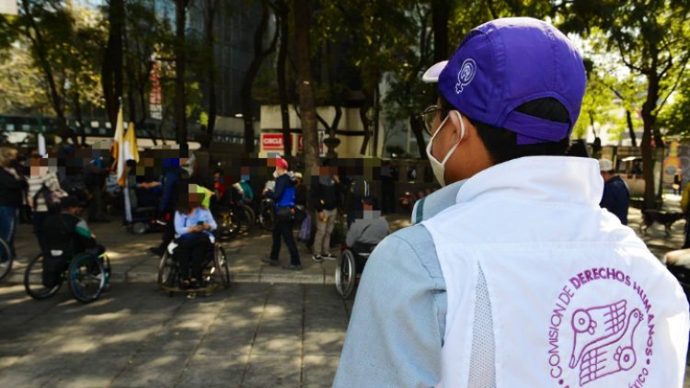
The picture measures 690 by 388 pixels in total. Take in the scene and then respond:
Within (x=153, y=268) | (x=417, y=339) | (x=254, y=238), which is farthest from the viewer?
(x=254, y=238)

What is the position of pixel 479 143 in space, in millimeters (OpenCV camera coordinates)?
(281, -105, 1047)

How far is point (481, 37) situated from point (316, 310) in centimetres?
560

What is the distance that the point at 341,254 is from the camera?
6.94 meters

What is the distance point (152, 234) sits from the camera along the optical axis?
35.7ft

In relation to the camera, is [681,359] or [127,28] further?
[127,28]

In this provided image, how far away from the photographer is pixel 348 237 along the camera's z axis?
22.6 ft

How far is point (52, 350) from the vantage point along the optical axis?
15.9 ft

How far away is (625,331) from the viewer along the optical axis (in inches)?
39.6

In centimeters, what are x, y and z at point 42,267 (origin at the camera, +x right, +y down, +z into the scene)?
(-392, 95, 650)

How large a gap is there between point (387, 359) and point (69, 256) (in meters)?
6.74

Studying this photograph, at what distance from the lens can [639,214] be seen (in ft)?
56.3

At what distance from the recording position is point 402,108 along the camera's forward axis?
69.4 feet

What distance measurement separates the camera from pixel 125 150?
9594mm

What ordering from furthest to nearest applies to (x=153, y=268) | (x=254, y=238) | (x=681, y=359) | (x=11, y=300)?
(x=254, y=238) → (x=153, y=268) → (x=11, y=300) → (x=681, y=359)

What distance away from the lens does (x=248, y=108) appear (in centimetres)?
1764

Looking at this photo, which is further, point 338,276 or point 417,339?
point 338,276

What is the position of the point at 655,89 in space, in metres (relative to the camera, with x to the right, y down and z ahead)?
(9.30, -3.13, 15.02)

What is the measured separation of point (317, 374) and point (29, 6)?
1444 centimetres

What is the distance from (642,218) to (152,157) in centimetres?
1165

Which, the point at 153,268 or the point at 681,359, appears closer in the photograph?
the point at 681,359

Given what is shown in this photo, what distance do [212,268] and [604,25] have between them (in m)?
8.67

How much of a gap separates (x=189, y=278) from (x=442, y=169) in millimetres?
6148
